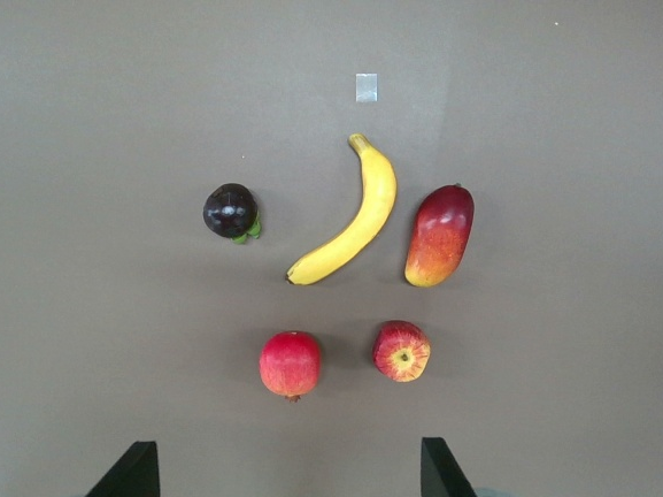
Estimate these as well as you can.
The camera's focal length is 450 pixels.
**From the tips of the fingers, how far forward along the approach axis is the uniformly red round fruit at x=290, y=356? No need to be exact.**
Looking down the gripper's axis, the fingertips are behind the uniformly red round fruit at x=290, y=356 by 14 inches.

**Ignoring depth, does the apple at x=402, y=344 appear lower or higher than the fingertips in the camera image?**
The apple at x=402, y=344 is higher in the camera image.

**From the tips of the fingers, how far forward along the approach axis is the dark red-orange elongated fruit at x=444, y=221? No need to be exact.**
Looking down the gripper's axis, the fingertips are behind the dark red-orange elongated fruit at x=444, y=221 by 13 inches.

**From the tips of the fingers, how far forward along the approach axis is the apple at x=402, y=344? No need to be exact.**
Looking down the gripper's axis, the fingertips are behind the apple at x=402, y=344 by 14 inches.

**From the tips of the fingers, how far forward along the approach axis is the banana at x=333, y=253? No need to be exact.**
Looking down the gripper's axis, the fingertips are behind the banana at x=333, y=253 by 14 inches.

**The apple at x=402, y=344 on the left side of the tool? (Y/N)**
N.

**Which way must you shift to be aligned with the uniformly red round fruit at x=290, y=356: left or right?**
Relative to the gripper, the uniformly red round fruit at x=290, y=356 is on the left.

